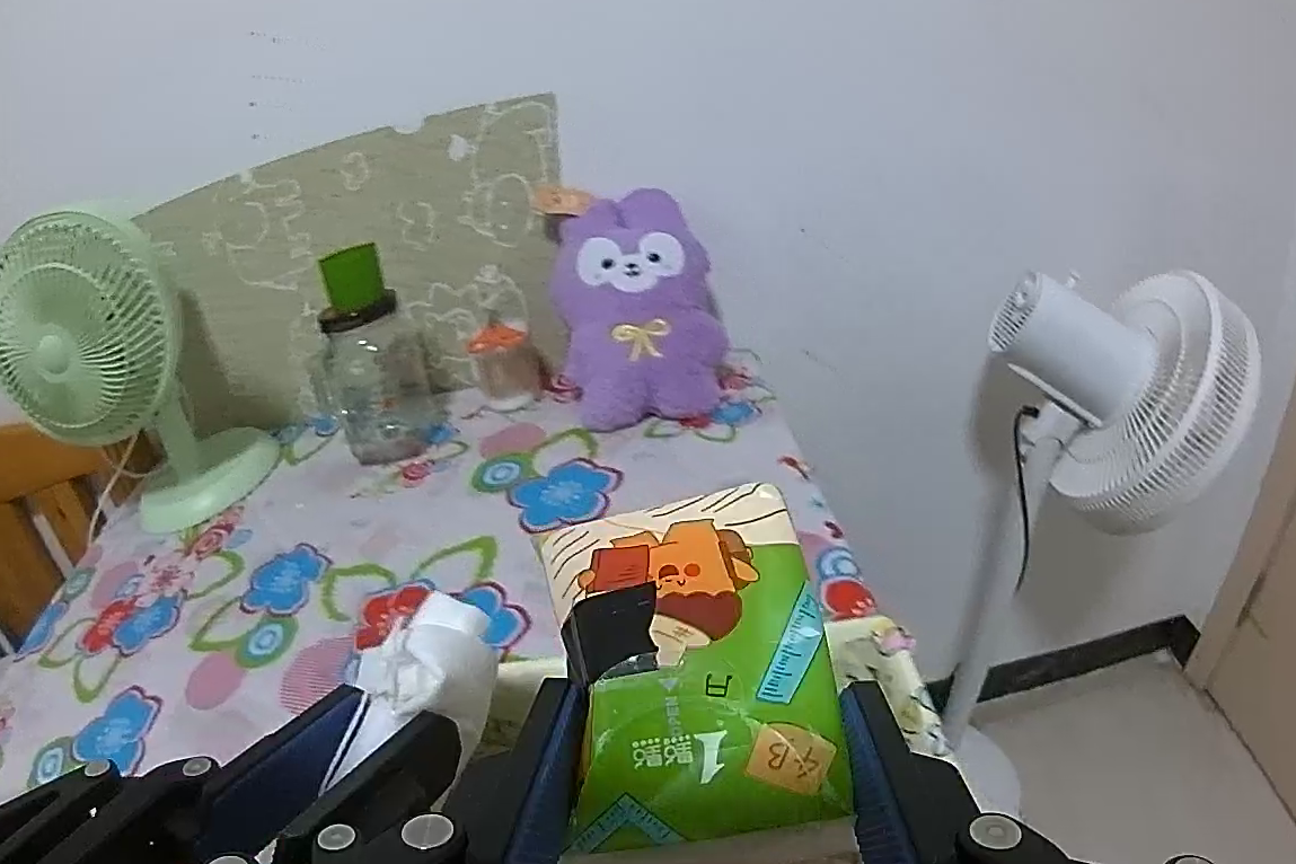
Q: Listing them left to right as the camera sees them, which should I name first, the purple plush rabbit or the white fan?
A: The purple plush rabbit
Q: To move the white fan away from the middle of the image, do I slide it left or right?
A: Right
